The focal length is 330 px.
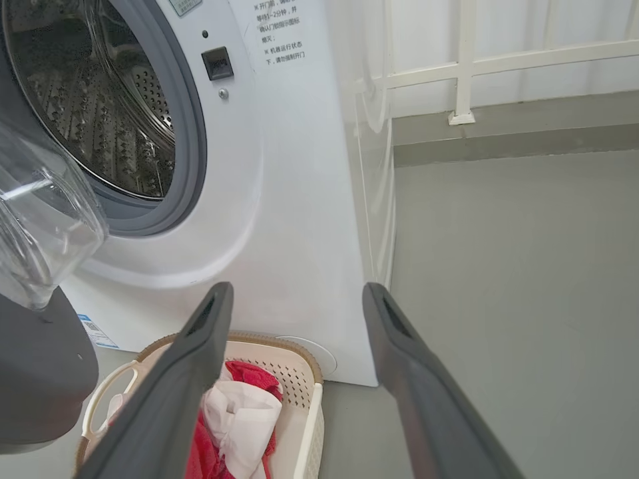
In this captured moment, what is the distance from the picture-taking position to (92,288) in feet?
1.699

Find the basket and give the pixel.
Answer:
(307, 398)

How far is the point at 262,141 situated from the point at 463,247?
59.3cm

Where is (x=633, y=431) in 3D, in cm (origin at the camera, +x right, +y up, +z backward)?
(39.4, -24.1, -42.0)

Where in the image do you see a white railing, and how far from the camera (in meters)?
[460,67], 0.975 meters

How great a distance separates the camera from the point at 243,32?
0.233 meters

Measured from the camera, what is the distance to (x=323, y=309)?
411 millimetres

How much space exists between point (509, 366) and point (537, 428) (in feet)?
0.304

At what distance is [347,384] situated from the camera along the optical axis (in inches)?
21.00

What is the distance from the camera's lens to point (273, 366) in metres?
0.470

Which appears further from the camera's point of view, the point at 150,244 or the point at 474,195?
the point at 474,195

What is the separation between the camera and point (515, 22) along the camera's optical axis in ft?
3.092

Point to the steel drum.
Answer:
(107,100)

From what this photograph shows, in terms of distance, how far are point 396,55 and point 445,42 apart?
0.141 metres

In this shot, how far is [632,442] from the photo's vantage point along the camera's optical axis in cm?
41.2

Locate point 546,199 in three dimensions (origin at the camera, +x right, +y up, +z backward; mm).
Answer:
(543, 96, -822)

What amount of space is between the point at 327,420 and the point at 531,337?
354 mm

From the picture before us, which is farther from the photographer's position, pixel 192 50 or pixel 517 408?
pixel 517 408

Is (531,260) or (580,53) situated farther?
(580,53)

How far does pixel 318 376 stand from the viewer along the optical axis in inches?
15.64
